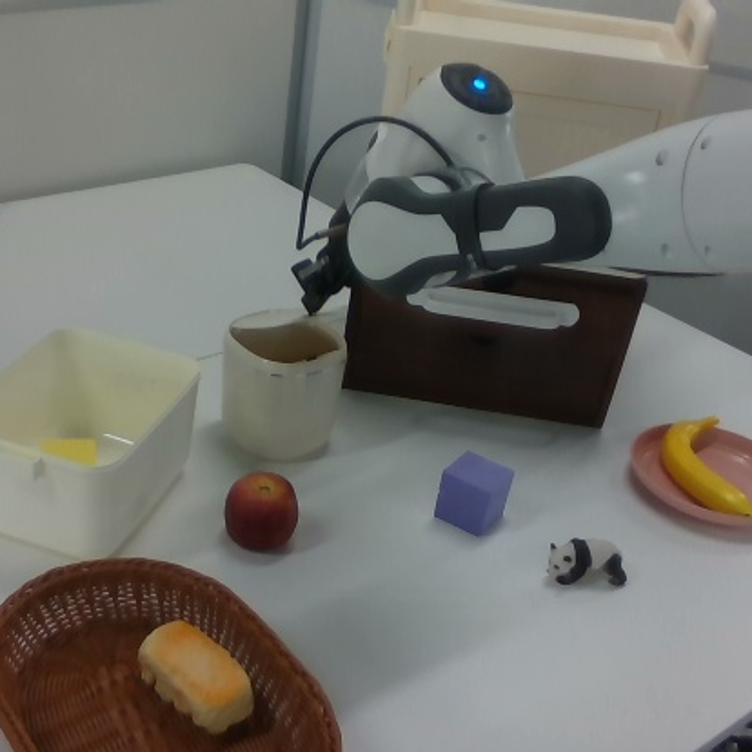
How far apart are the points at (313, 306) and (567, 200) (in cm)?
48.0
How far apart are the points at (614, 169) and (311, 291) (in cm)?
44.5
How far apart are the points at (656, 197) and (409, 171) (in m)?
0.287
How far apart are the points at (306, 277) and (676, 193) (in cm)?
46.2
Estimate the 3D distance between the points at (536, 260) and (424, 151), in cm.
20.6
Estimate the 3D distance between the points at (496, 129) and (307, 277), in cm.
27.2
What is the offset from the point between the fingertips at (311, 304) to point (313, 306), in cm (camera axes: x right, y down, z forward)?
0.2, 0.4, -1.5
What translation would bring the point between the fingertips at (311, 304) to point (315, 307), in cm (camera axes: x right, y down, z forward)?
0.4, 0.6, -1.5
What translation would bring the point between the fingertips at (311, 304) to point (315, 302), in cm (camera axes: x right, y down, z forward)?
0.3, 0.0, -1.9
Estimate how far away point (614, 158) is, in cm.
78.7
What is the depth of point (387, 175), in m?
1.023
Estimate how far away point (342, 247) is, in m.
1.118
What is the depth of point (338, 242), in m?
1.117
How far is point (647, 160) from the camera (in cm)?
76.9
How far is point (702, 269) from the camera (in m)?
0.773
